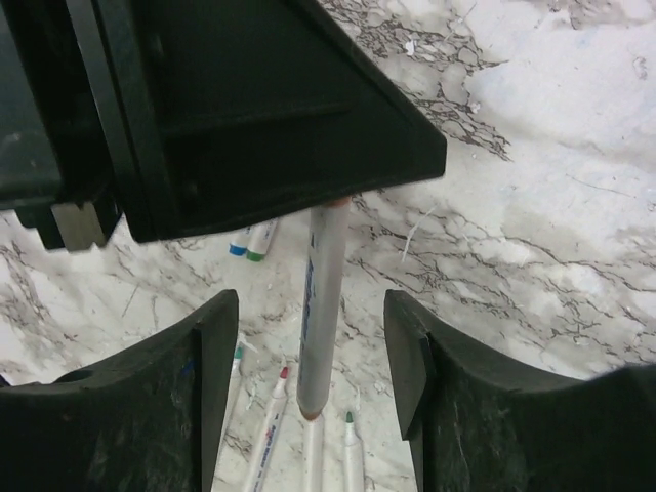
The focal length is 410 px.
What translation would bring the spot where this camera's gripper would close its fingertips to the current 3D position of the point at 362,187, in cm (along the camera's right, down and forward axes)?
(1.6, -3.5, -3.7)

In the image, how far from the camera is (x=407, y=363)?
114 millimetres

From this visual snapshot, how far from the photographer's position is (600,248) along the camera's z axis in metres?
0.228

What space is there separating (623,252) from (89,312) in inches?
14.64

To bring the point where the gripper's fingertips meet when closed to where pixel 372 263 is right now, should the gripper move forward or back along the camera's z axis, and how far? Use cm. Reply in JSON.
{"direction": "forward", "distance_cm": 11.2}

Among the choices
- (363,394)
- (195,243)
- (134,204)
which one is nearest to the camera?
(134,204)

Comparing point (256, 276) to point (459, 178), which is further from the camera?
point (256, 276)

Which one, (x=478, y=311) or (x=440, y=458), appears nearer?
(x=440, y=458)

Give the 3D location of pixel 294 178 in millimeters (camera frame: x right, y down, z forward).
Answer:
(-9, -18, 104)

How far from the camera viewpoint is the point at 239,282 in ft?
0.934

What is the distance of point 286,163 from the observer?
0.335ft

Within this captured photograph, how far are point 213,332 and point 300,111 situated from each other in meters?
0.067

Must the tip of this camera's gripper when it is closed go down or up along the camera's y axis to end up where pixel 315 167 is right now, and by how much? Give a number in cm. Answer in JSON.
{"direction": "up", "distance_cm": 3.9}

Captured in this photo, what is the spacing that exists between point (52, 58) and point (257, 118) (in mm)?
39

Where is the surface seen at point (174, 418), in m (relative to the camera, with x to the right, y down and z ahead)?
(-0.034, 0.037, 0.087)

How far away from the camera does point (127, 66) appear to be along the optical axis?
0.240 ft

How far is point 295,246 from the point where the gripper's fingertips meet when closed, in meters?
0.127

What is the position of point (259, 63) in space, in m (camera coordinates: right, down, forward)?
(-0.016, -0.042, 0.091)

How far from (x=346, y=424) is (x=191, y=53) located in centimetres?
24.2

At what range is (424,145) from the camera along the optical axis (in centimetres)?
11.5

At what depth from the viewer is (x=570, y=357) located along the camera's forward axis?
234 millimetres

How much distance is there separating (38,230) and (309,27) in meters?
0.070

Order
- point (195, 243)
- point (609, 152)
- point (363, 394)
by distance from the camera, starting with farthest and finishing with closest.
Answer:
point (195, 243) > point (363, 394) > point (609, 152)

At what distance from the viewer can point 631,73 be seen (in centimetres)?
22.2

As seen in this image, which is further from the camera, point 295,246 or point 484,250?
point 295,246

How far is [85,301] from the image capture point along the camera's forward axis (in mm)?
318

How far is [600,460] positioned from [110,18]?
95mm
